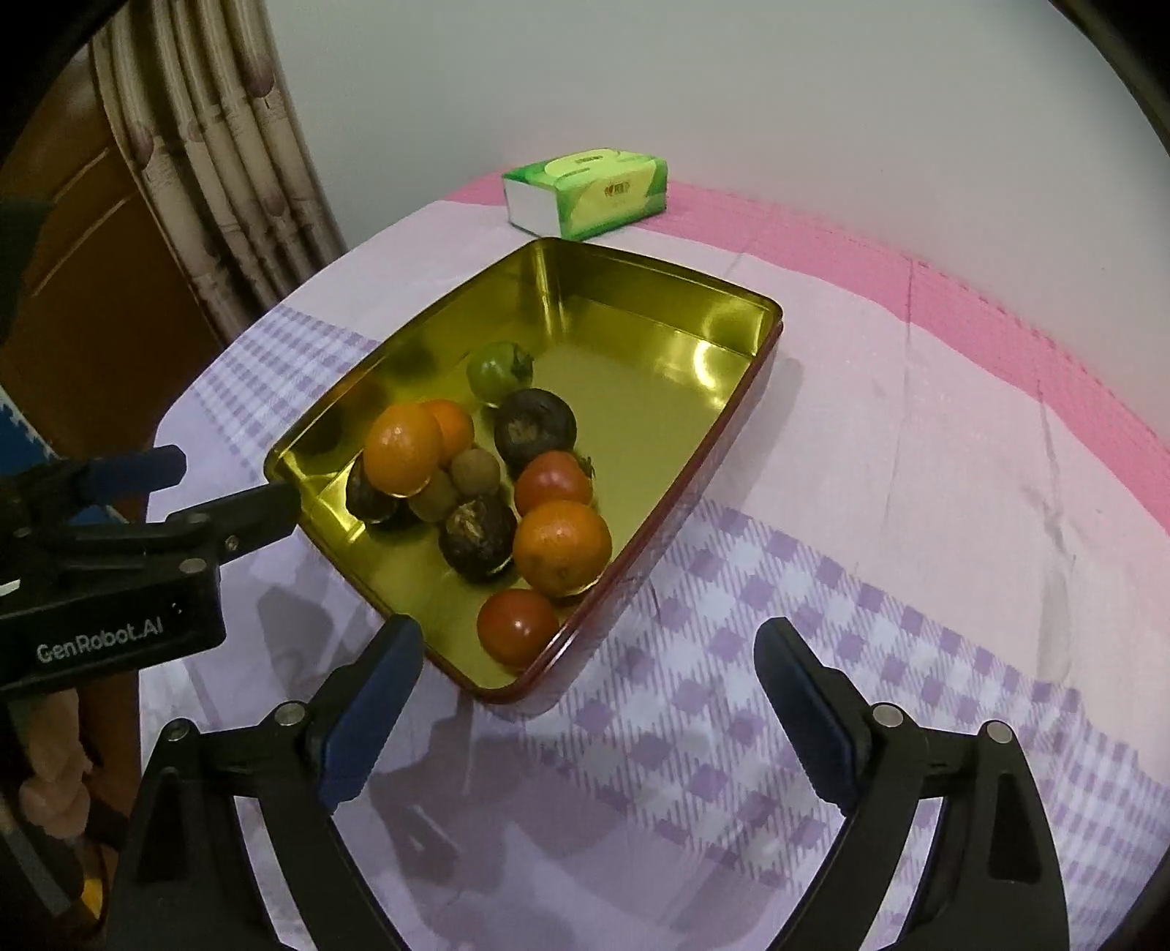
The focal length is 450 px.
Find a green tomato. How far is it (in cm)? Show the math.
Location: (497, 368)
Edges: (470, 388), (527, 353)
Size in the image = √((527 - 470)² + (388 - 353)²) = 67 px
Actual size ≈ 3.6 cm
Depth = focal length × actual size / size in the image = 450 × 3.6 / 67 = 24.2 cm
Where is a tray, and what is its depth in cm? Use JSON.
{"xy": [659, 355], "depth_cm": 26.2}
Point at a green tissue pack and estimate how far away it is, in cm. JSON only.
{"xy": [578, 196], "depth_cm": 32.2}
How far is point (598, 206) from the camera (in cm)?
34.2
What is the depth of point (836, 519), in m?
0.19
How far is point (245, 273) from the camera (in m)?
0.76
